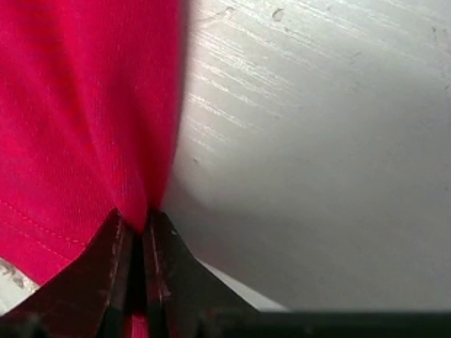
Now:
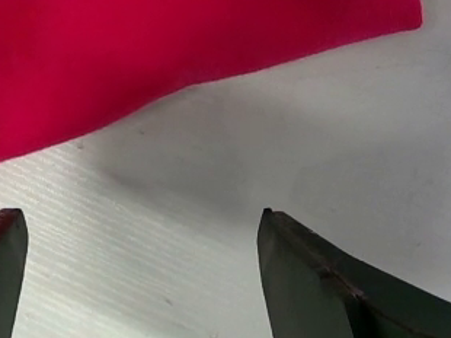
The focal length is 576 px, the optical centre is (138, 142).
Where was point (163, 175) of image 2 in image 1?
out of view
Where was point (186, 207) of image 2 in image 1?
out of view
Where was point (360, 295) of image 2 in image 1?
on the gripper
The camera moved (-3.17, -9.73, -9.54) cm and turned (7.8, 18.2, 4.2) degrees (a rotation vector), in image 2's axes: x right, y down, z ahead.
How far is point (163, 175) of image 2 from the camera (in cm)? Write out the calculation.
In image 1: out of view, so can't triangulate
Depth by eye ≈ 16.9 cm
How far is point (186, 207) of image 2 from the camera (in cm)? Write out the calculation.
In image 1: out of view, so can't triangulate
Depth by eye ≈ 17.1 cm
